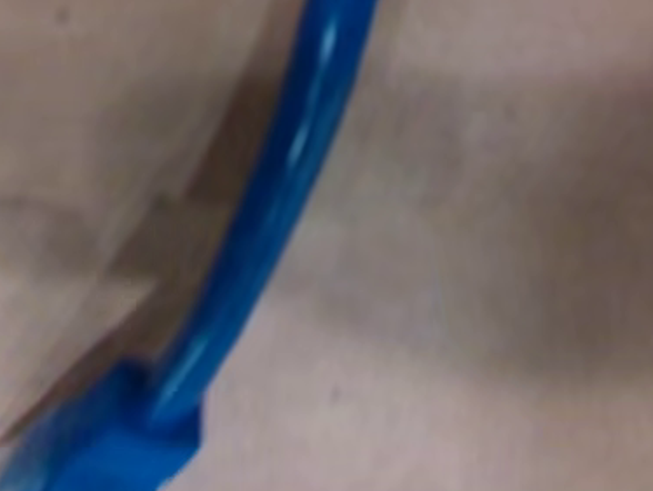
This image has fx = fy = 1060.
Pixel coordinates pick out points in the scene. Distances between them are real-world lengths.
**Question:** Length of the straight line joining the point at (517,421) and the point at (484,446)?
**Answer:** 0.8 centimetres

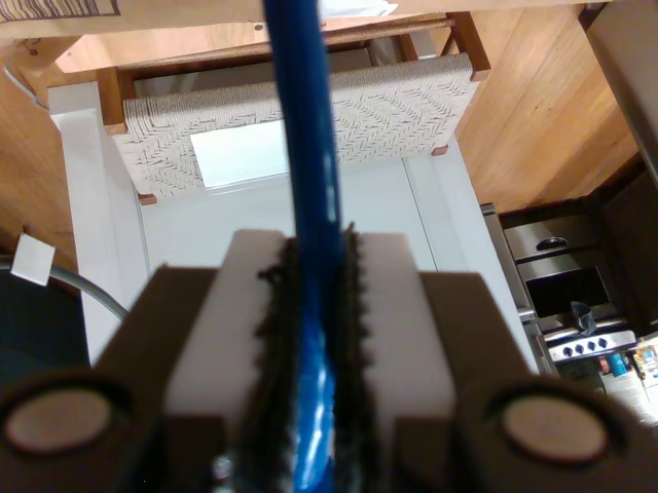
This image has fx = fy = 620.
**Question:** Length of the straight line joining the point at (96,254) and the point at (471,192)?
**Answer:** 99.1 centimetres

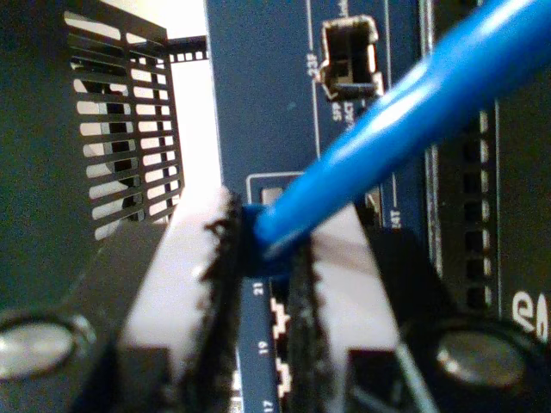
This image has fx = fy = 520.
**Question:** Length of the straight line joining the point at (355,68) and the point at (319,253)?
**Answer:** 4.9 centimetres

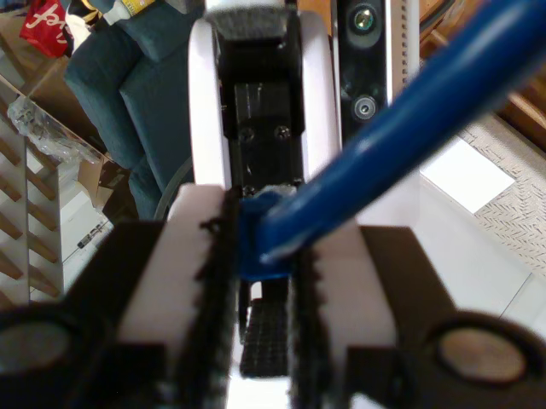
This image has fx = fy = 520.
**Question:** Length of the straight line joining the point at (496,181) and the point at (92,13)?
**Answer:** 149.3 centimetres

